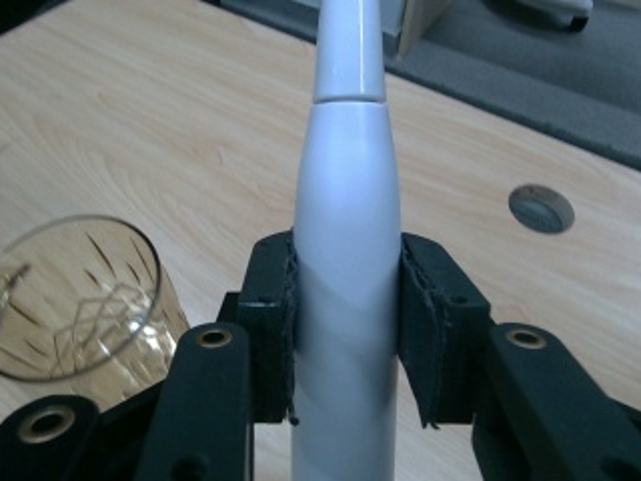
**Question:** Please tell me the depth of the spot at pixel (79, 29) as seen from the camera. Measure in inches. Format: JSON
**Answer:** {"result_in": 18.1}

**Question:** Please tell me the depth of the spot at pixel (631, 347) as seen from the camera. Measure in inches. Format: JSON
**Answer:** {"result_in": 10.9}

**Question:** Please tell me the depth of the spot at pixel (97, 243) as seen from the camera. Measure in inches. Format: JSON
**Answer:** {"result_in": 7.8}

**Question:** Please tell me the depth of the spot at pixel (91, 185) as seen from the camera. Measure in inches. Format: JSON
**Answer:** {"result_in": 13.3}

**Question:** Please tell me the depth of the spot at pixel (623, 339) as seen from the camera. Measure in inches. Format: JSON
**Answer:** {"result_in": 11.0}

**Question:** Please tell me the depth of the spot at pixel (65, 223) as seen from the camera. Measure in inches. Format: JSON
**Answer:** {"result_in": 7.4}

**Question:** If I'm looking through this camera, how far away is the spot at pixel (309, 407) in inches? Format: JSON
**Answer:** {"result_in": 3.7}

